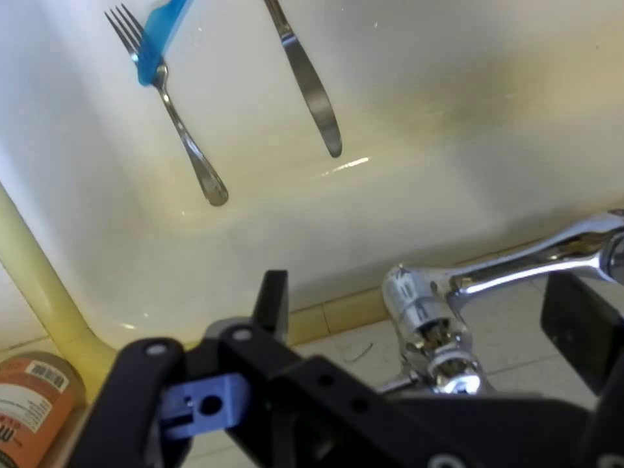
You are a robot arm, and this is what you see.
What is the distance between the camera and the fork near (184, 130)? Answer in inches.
19.5
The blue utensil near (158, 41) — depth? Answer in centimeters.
46.2
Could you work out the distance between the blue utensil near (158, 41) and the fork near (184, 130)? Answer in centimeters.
8.6
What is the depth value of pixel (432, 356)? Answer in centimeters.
21.8
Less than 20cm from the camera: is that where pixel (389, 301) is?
No
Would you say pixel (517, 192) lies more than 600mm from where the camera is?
No
